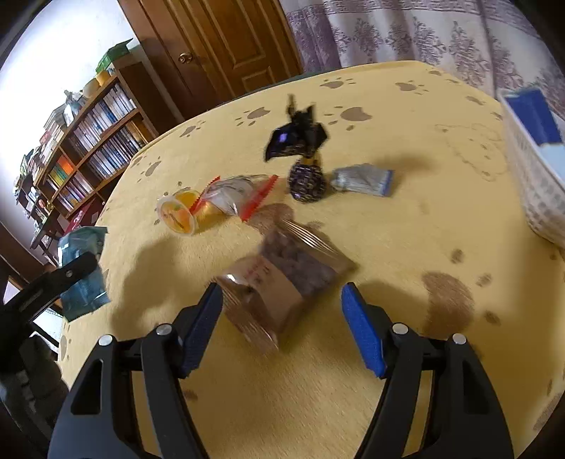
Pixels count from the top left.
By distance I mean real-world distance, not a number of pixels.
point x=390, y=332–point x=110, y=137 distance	156 cm
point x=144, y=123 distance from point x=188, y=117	30 cm
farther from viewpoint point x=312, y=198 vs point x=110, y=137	Point x=110, y=137
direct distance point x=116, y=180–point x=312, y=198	174 cm
